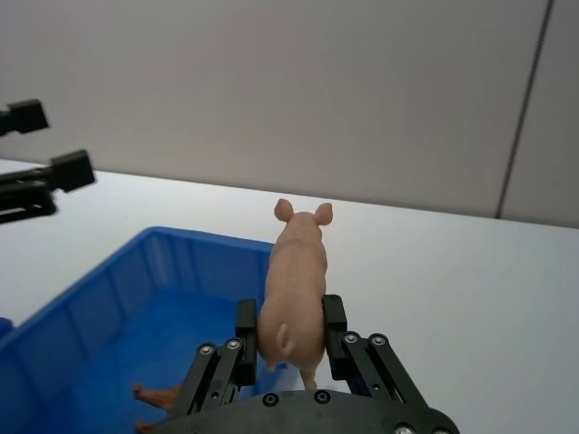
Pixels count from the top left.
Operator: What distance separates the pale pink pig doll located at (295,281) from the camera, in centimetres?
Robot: Estimated at 16.1 centimetres.
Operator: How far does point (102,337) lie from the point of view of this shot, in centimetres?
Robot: Maybe 33.0 centimetres.
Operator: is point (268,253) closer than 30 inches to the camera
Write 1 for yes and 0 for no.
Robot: 1
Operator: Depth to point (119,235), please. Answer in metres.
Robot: 0.508 metres or so.
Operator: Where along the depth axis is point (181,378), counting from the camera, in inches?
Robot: The depth is 12.2 inches.
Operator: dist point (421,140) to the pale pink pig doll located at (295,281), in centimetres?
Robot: Estimated: 40.4 centimetres.
